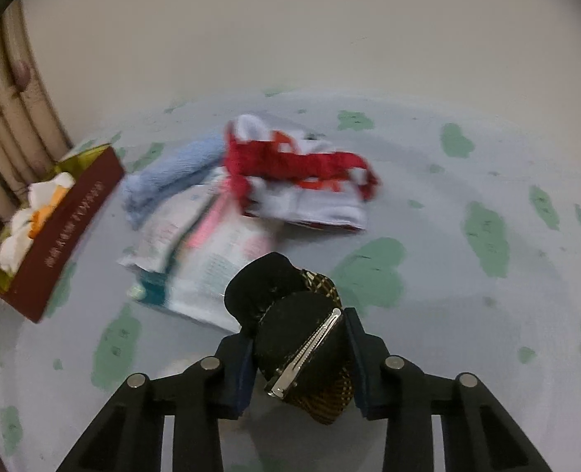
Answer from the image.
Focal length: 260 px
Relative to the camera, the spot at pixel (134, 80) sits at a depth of 376 mm.
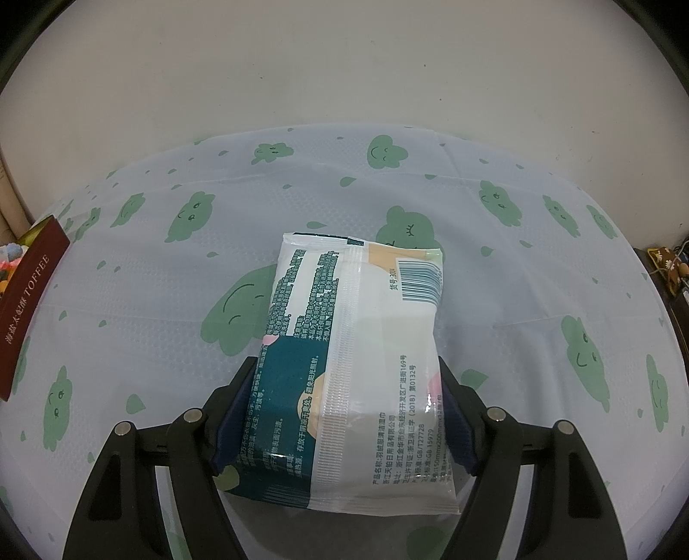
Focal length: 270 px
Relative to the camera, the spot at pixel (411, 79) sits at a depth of 240 mm.
